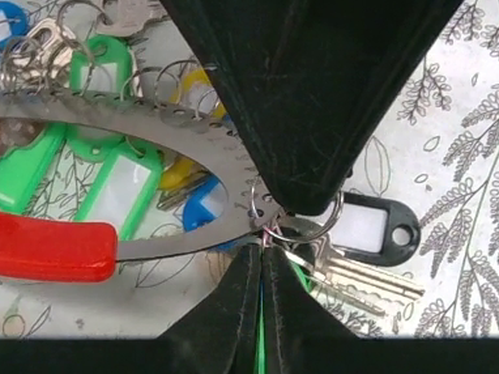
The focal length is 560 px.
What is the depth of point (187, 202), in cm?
19.2
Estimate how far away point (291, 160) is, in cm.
12.0
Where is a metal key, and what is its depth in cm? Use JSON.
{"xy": [133, 8], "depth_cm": 21.8}
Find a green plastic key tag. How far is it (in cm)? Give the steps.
Location: (122, 191)
Edge pixels: (98, 175), (151, 202)
Apparent size = √((151 - 98)² + (202 - 175)²) = 59 px
Actual size ≈ 2.1 cm
Depth = focal length × actual size / apparent size = 560 × 2.1 / 59 = 19.9 cm
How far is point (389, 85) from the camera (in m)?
0.097
